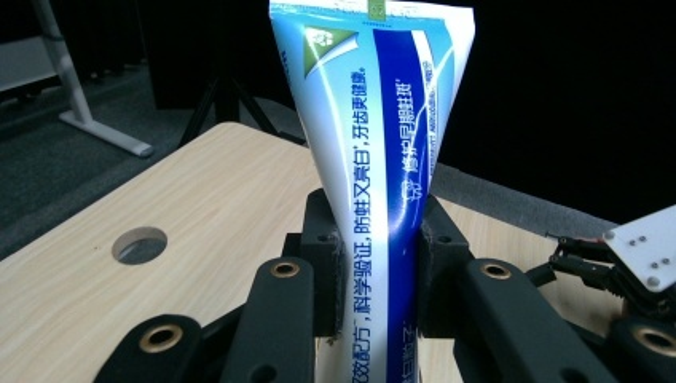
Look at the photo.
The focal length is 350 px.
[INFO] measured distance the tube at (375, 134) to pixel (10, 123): 80.1 inches
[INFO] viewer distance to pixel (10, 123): 58.9 inches
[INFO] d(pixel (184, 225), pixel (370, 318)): 13.2 inches
